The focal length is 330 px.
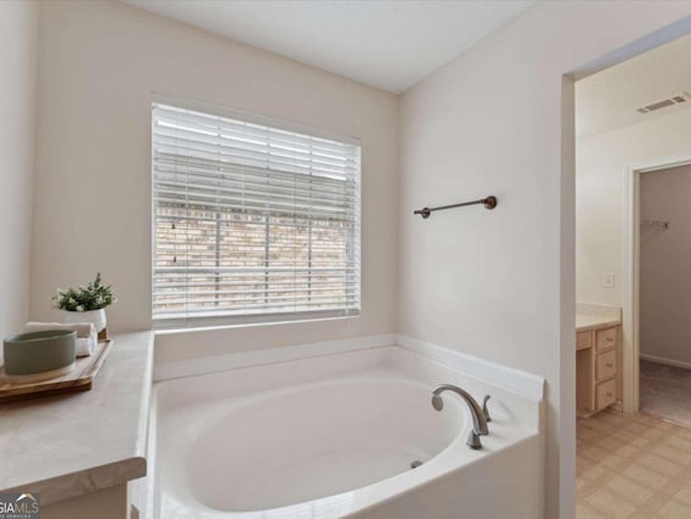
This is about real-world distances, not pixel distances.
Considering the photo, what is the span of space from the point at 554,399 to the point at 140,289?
6.38 ft

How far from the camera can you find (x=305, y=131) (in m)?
2.05

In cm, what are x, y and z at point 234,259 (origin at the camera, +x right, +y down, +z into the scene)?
(-61, 0, 187)

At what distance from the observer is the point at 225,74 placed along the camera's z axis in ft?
5.97

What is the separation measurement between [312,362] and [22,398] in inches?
55.9

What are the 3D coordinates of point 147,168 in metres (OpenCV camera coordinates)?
(-0.97, -0.45, 1.65)

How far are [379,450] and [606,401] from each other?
2104 millimetres

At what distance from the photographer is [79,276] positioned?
1.51 m

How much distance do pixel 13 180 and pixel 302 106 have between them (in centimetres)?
140

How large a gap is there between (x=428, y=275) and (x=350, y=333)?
64cm

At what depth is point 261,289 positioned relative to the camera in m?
1.95

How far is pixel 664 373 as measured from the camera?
3623mm

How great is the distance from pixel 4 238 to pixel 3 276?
0.41 feet

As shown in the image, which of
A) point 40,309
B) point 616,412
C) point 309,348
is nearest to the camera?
point 40,309

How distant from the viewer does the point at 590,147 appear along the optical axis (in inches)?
125

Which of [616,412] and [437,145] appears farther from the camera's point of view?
[616,412]

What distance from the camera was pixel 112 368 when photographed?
106cm

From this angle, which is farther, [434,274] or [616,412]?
[616,412]

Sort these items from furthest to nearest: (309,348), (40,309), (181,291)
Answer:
(309,348) → (181,291) → (40,309)

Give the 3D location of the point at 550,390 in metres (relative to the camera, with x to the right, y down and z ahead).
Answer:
(0.88, 0.56, 1.42)

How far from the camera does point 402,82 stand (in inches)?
87.8

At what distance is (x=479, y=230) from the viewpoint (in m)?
1.79

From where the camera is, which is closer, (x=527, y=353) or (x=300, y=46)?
(x=527, y=353)
